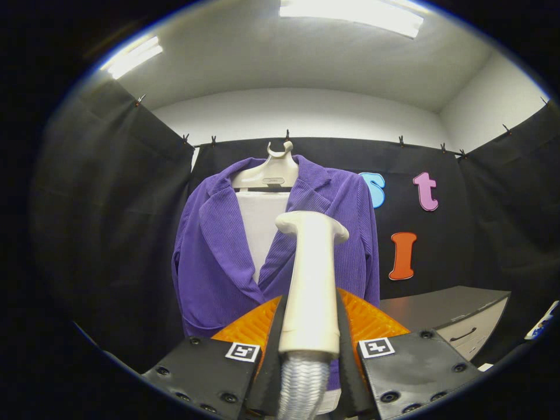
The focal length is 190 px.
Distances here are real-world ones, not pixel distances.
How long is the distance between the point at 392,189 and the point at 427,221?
32.1 centimetres

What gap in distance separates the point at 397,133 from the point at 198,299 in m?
2.26

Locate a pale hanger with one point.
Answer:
(272,168)

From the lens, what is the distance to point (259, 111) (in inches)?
74.10

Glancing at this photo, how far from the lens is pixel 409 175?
1.00m

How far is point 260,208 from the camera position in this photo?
0.40 m

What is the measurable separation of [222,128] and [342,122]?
1285mm

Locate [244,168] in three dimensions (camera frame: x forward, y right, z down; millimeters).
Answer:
(470, -93, -119)

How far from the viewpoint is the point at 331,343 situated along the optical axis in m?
0.07

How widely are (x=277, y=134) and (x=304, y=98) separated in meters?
1.09

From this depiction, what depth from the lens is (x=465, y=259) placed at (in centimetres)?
76.5

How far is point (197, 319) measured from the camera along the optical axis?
312mm

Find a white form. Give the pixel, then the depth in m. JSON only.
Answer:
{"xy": [259, 225], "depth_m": 0.381}

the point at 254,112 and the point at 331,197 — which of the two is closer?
the point at 331,197

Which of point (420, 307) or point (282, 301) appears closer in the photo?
point (282, 301)

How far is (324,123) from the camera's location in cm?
174.4

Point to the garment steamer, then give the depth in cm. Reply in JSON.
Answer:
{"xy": [311, 280], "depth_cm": 11.4}

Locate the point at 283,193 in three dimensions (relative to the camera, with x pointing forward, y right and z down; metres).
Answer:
(0.406, 0.007, -0.039)

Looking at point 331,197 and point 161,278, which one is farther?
point 161,278

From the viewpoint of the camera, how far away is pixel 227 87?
6.514 ft
